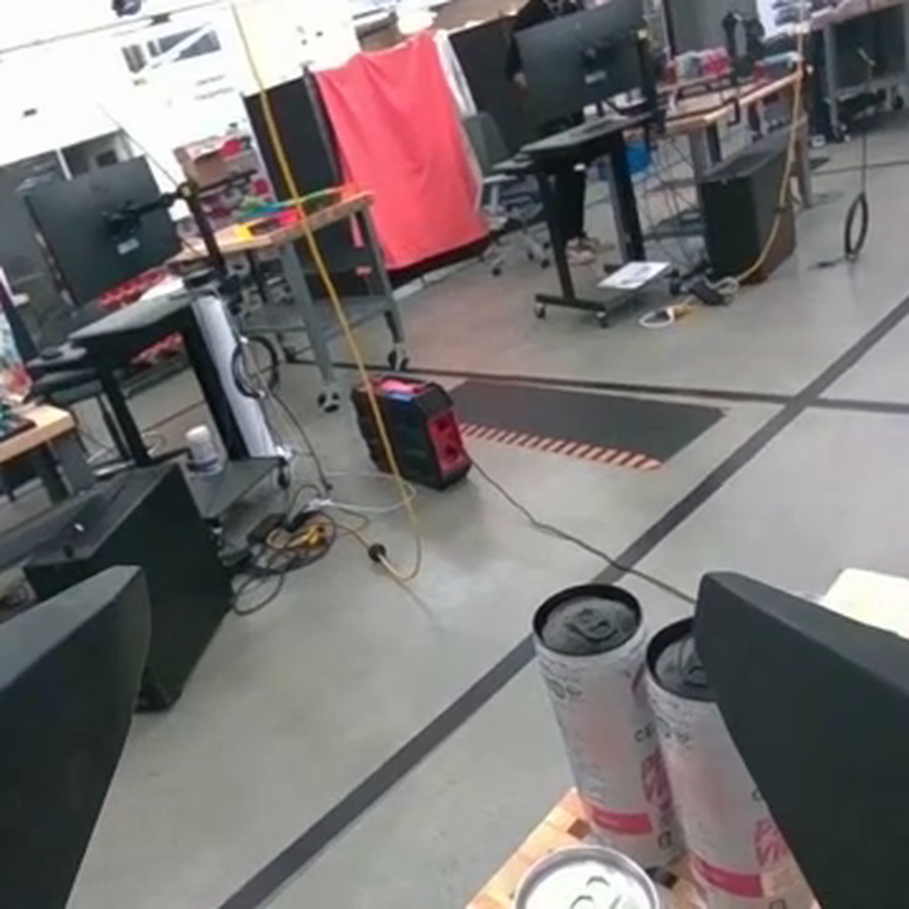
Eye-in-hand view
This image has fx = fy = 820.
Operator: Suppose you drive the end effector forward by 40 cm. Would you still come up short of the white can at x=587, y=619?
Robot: No
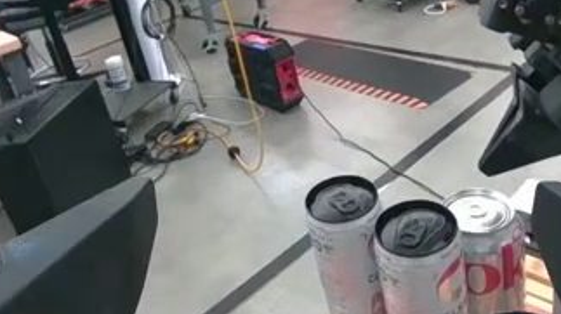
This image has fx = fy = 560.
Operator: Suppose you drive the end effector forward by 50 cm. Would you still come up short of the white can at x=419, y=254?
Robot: No
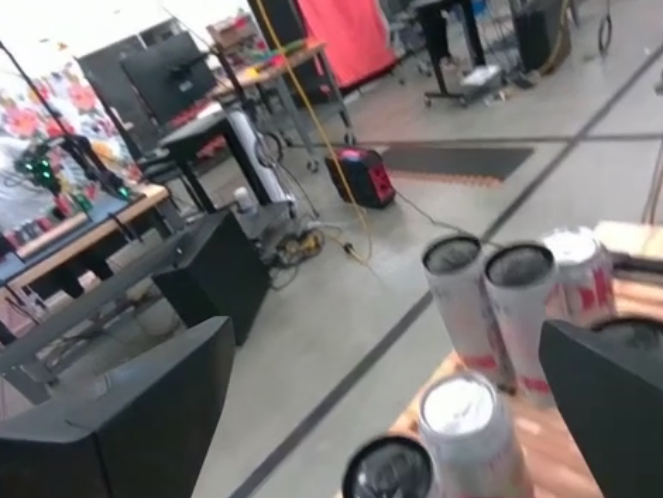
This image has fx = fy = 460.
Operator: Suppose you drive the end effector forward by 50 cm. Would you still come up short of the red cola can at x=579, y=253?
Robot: No
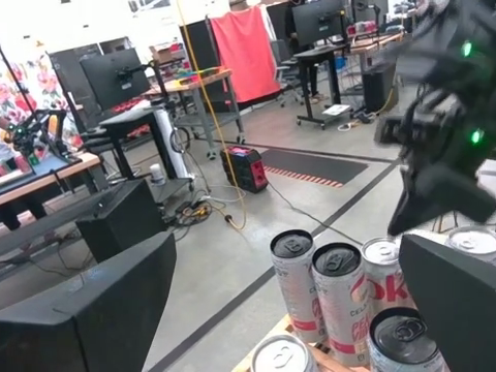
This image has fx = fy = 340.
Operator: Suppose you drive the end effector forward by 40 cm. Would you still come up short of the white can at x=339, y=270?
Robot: No
